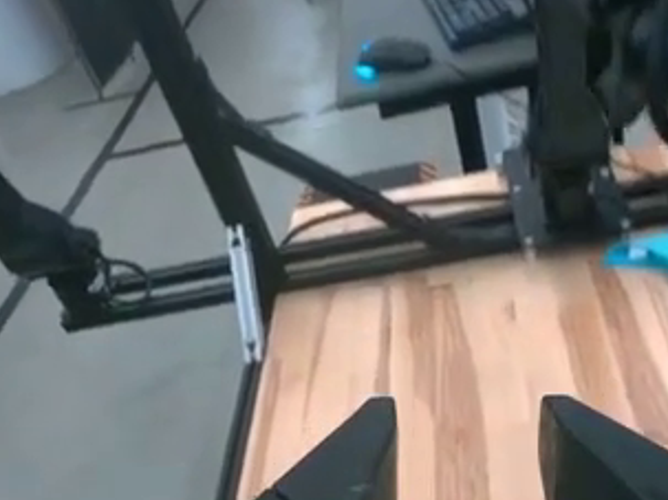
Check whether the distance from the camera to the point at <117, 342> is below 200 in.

yes

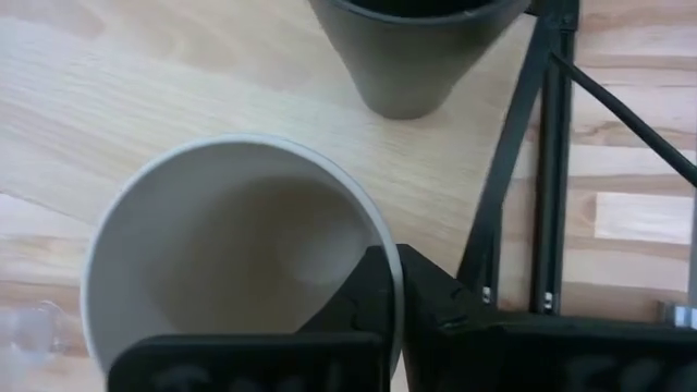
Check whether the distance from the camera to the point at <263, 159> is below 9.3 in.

yes

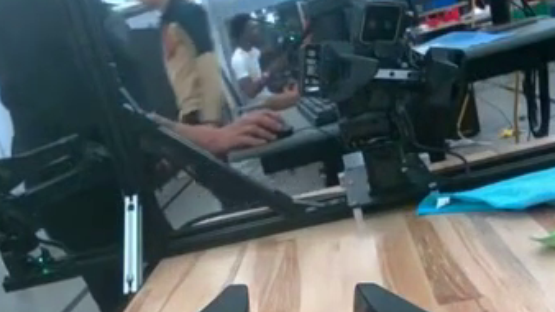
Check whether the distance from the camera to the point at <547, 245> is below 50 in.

yes

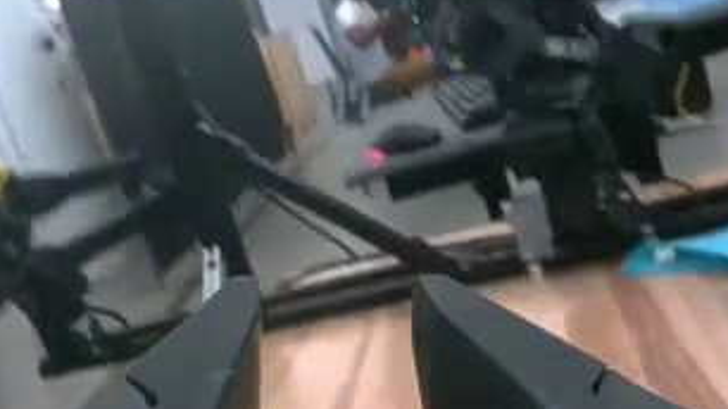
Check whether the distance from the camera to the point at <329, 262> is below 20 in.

no

